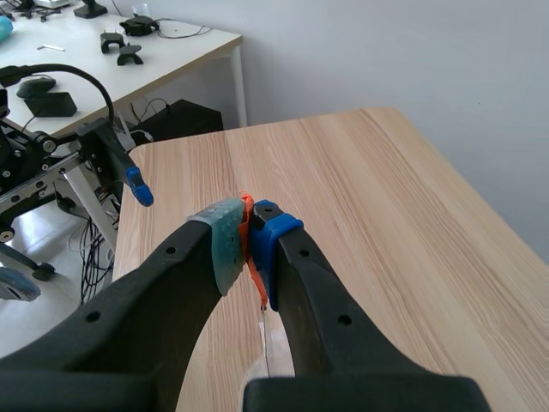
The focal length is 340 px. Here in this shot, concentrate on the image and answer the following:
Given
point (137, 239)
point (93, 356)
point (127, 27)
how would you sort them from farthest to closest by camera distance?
point (127, 27), point (137, 239), point (93, 356)

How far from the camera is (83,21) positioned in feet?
4.084

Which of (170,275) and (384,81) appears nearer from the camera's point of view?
(170,275)

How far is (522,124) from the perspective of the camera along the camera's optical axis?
2.553 feet

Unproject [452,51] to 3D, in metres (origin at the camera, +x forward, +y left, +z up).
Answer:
(0.782, -0.406, 0.359)

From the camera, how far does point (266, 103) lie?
123.5cm

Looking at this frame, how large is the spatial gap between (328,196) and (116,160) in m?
0.363

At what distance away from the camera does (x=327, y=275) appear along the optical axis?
0.080m

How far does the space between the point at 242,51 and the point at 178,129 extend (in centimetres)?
34.5

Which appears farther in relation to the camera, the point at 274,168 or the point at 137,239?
the point at 274,168

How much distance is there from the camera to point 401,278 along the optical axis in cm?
46.5

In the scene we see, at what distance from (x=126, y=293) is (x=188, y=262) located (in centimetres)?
1.9

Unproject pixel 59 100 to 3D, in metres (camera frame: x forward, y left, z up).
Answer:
(0.754, 0.502, 0.235)

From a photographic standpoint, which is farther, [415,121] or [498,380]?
[415,121]

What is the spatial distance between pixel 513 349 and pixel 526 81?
614 mm

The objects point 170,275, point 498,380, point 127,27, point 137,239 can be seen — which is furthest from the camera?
point 127,27

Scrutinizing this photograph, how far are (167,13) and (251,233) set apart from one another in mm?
1392

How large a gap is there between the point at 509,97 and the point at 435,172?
34.4cm

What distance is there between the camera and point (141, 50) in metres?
1.023

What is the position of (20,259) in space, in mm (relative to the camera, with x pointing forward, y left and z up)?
(1243, 976, -208)

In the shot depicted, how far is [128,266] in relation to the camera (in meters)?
0.487

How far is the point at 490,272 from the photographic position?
46.8 cm

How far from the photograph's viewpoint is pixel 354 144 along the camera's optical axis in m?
0.673
